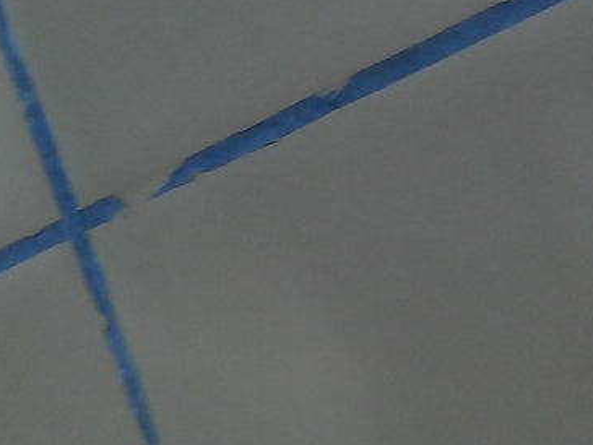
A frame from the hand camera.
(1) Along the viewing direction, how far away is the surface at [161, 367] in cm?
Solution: approximately 32.7 cm
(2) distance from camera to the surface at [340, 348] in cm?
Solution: approximately 30.0 cm
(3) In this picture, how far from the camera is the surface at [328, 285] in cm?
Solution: approximately 30.1 cm
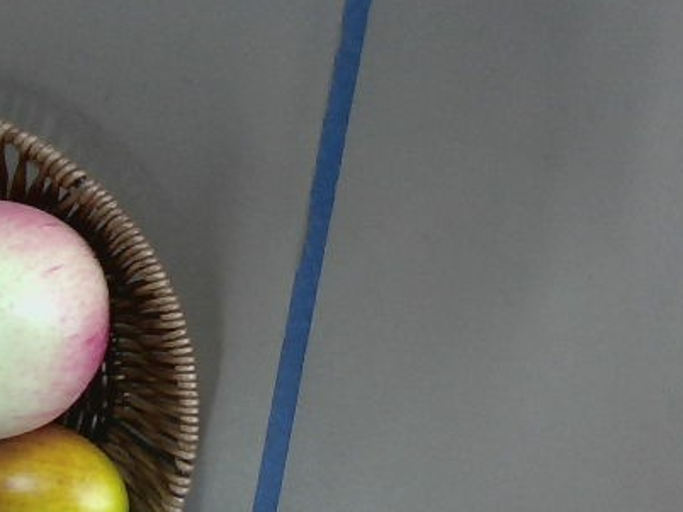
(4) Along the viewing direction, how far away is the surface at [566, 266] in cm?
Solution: approximately 32.3 cm
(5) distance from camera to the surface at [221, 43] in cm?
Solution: approximately 31.7 cm
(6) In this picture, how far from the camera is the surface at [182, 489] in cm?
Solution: approximately 28.2 cm
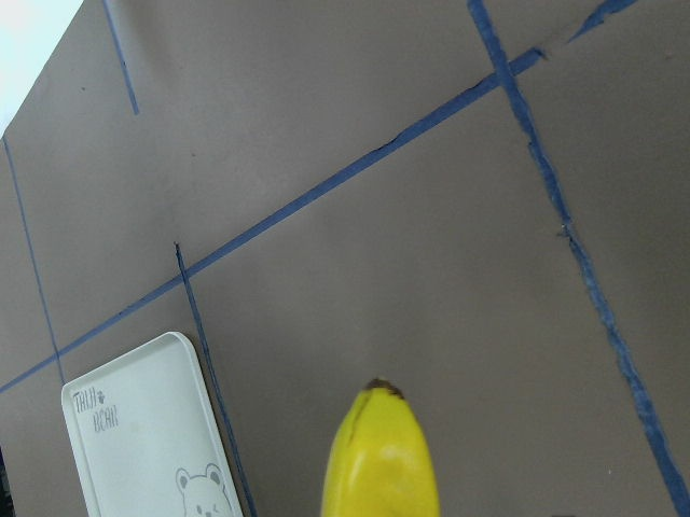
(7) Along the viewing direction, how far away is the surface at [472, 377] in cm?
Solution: approximately 35.7 cm
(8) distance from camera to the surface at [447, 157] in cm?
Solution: approximately 35.3 cm
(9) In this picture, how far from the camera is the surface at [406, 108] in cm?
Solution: approximately 37.1 cm
